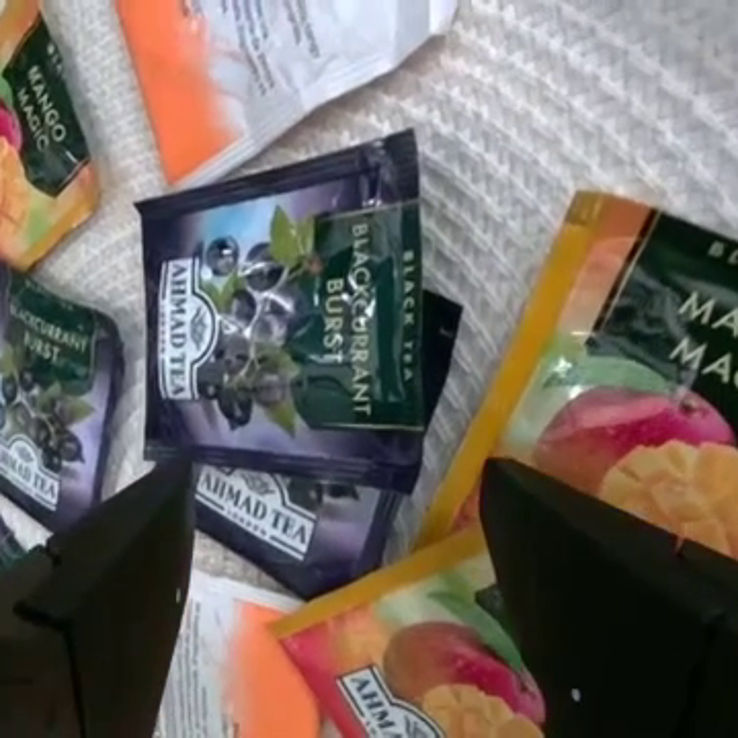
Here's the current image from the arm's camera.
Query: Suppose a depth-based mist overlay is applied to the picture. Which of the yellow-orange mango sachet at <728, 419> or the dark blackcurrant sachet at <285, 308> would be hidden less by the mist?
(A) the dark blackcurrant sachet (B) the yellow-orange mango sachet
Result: (B)
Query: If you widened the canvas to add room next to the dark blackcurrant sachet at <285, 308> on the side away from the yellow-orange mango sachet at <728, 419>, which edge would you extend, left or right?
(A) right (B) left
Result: (B)
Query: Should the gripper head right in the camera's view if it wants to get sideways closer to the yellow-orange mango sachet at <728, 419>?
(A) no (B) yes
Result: (B)
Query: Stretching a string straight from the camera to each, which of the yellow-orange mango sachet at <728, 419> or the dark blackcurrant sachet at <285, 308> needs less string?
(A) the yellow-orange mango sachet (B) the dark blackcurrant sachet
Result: (A)
